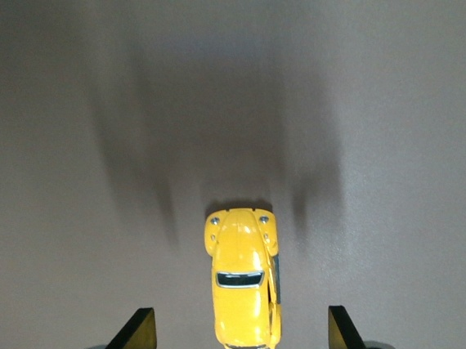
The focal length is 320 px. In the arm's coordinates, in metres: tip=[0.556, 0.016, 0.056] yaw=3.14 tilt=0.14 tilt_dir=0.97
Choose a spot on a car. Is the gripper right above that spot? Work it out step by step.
Car: pixel (243, 279)
Going straight down, the gripper lands at: (246, 297)
Gap right in the image ≈ -0.002 m
Gap up in the image ≈ 0.011 m
Image right, in the arm's axes = (cos(yaw), sin(yaw)) = (cos(3.14), sin(3.14)) = (-1.000, 0.002)
Image up, in the arm's axes = (-sin(yaw), cos(yaw)) = (-0.002, -1.000)
Move = gap right * image right + gap up * image up = -0.002 * (-1.000, 0.002) + 0.011 * (-0.002, -1.000) = (0.002, -0.011) m
Target = tip + move = (0.556, 0.016) + (0.002, -0.011) = (0.558, 0.005) m
Distance to move = sqrt(0.002^2 + (-0.011)^2) = 0.011 m
Lined up (within 0.02 m)? 0.011 < 0.02, so yes
